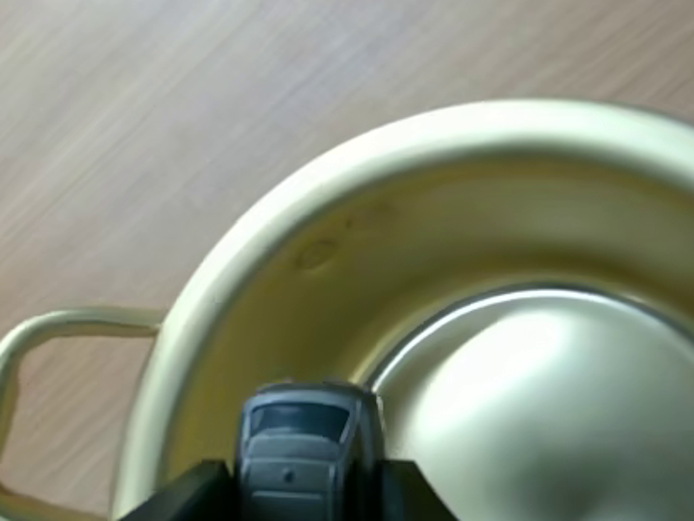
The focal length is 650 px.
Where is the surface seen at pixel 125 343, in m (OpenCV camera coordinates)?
(-0.087, 0.033, 0.259)

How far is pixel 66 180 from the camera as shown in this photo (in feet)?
0.990

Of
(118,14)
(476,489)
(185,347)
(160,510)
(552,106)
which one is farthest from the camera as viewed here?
(118,14)

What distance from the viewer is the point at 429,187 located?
143 mm

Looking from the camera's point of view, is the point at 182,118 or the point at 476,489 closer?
the point at 476,489

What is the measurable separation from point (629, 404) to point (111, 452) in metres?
0.188

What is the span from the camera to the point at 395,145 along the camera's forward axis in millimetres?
133

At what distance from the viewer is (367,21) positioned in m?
0.239

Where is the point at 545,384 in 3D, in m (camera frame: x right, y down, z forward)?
(0.054, 0.034, 0.174)

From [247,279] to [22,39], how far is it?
267 millimetres

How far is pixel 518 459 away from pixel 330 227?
0.083 metres

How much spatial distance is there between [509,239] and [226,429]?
0.286ft

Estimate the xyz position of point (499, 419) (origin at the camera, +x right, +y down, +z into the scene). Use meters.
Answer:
(0.043, 0.045, 0.178)

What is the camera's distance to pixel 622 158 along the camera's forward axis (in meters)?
0.113

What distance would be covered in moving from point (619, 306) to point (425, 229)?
57mm

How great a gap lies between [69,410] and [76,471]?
0.081ft

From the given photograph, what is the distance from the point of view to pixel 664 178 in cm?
11.0

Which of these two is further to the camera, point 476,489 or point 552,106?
point 476,489

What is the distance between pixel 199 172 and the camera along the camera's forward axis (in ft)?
0.860

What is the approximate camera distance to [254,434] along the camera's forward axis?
111 millimetres

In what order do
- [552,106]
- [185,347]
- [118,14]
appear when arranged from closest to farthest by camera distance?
1. [552,106]
2. [185,347]
3. [118,14]

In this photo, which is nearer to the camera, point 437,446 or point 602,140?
point 602,140

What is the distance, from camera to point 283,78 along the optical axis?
0.252m
